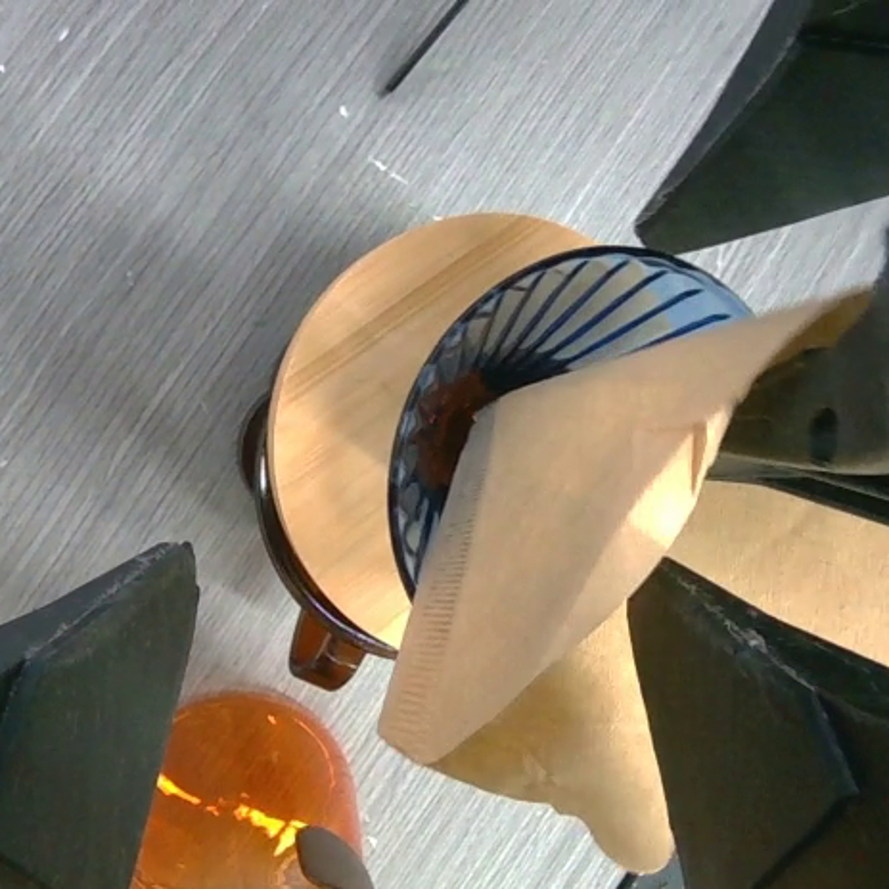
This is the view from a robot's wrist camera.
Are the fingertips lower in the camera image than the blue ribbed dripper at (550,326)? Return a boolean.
true
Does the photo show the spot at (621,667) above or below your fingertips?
below
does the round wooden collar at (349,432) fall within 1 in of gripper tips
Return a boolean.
false
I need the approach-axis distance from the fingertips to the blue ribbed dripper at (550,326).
2.1 in
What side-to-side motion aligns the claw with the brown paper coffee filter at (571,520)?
right 1.0 in
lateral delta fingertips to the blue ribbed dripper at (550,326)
right 1.2 in
